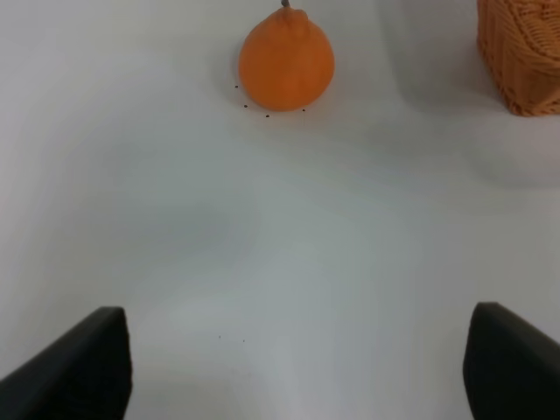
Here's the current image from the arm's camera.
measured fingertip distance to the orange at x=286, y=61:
0.343 meters
